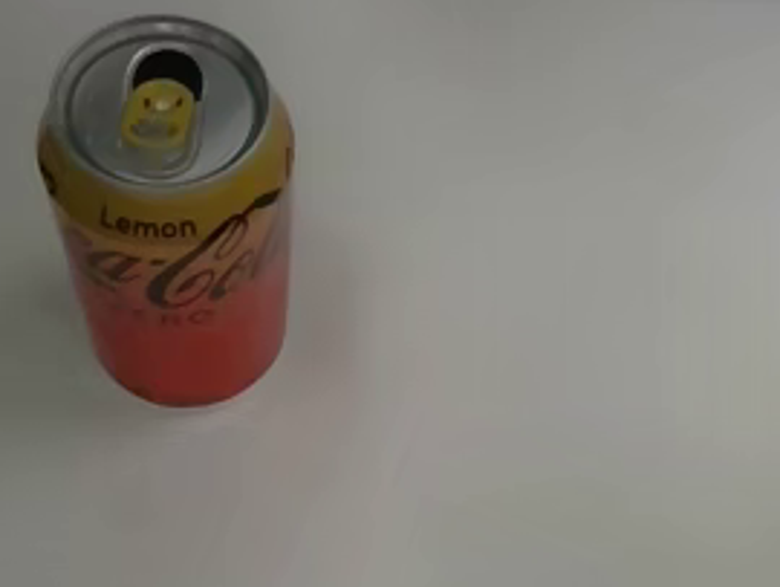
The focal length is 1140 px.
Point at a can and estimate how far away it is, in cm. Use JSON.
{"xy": [171, 215], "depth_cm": 27.4}
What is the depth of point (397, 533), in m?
0.363
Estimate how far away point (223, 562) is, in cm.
35.2
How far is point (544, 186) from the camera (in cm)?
42.8
